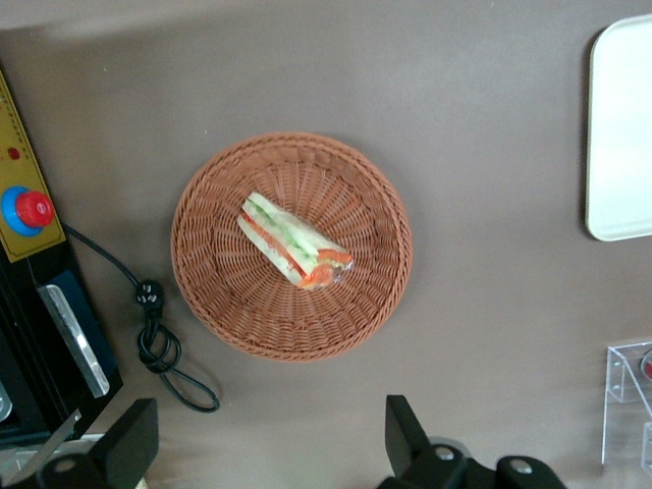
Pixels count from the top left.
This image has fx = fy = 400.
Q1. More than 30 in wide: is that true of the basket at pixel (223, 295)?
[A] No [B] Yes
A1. A

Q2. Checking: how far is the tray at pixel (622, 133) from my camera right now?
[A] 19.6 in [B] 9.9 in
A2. A

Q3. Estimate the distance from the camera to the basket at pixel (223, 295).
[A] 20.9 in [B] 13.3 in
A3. A

